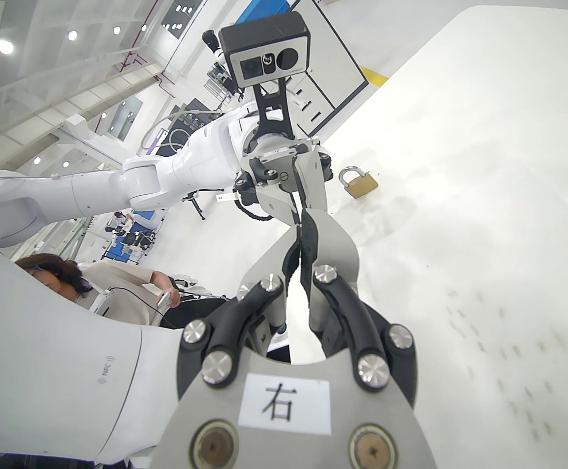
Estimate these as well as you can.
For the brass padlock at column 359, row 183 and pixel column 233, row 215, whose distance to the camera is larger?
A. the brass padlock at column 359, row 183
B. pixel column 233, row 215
B
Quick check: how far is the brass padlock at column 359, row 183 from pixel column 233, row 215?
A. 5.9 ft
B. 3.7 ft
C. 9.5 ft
C
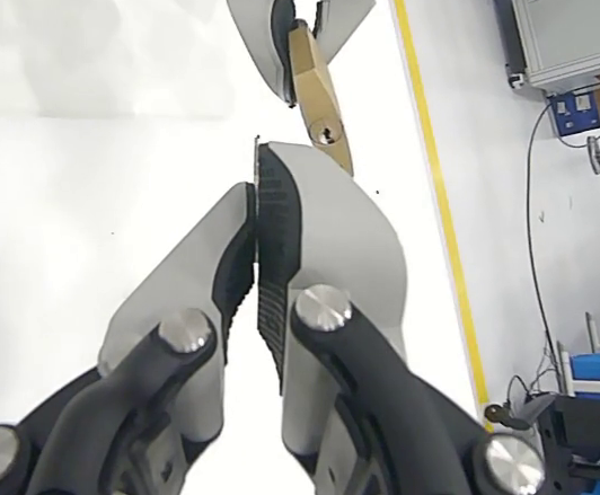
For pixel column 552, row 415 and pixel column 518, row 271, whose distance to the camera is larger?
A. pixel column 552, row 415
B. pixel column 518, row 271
B
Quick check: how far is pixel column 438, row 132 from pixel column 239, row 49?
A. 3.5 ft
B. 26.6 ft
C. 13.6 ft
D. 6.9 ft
D
